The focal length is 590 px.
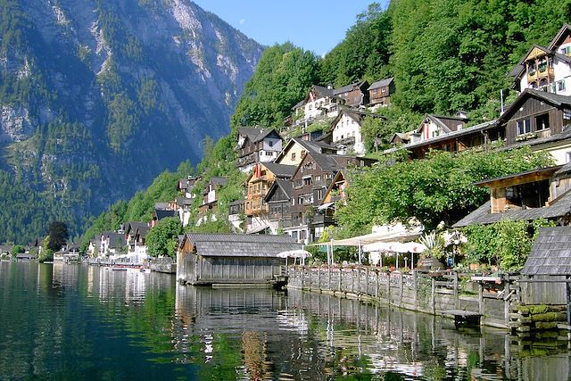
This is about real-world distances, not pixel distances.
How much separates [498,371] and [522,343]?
4.89 metres

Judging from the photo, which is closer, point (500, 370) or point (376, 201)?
point (500, 370)

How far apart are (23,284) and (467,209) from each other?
50154 mm

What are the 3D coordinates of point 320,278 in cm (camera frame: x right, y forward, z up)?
(305, 5134, -765)

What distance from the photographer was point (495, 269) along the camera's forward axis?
101ft

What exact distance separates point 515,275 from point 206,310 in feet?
63.9

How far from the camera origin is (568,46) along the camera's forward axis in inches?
2697

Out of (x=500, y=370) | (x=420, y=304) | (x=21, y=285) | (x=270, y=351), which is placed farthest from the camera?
(x=21, y=285)

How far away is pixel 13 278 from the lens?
7962 cm

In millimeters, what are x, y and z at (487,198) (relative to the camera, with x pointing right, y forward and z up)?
(13972, 41000, -555)

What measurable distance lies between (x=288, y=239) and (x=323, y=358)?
45262 millimetres

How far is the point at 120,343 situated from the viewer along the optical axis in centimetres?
2411

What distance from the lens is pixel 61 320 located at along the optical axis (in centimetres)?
3184

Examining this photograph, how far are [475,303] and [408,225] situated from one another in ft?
54.7

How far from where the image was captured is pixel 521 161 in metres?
42.1

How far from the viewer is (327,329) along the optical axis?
2788cm

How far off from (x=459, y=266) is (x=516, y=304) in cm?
1404

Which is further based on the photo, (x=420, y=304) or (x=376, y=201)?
(x=376, y=201)

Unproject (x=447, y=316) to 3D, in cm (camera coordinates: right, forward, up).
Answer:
(842, 3083, -654)

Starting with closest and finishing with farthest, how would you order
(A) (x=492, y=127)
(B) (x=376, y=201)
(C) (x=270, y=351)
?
1. (C) (x=270, y=351)
2. (B) (x=376, y=201)
3. (A) (x=492, y=127)

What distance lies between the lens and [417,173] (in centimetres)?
4053

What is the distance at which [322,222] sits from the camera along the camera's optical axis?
253 ft
